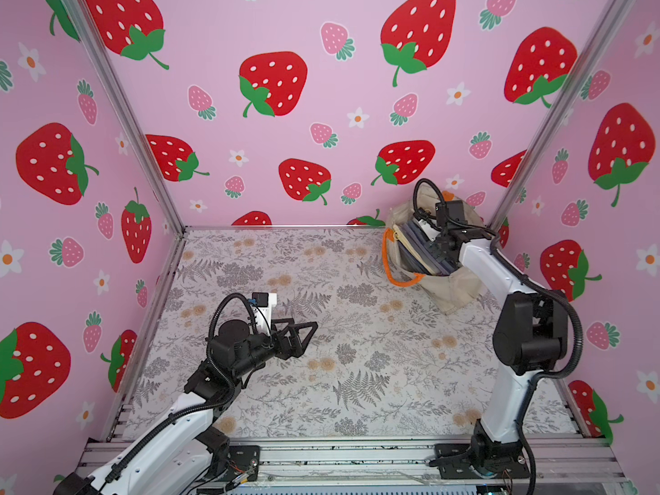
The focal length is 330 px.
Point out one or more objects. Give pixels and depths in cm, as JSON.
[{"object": "aluminium front rail", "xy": [561, 475], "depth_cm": 74.5}]
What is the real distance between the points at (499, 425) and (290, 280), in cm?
67.9
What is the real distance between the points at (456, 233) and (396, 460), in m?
0.542
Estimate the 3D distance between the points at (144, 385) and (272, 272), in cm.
48.4
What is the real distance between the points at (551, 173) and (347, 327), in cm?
75.0
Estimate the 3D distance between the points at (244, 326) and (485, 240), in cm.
51.8
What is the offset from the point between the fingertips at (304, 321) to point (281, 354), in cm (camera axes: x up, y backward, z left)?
-5.3, 8.0, 4.6
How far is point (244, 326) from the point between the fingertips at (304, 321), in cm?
18.4
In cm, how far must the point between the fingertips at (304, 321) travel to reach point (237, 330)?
19.9
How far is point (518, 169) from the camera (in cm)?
107.9
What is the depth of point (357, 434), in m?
0.799
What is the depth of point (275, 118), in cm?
95.2
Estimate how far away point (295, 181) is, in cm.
112.1
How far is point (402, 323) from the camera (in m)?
0.988
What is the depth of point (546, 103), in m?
0.924
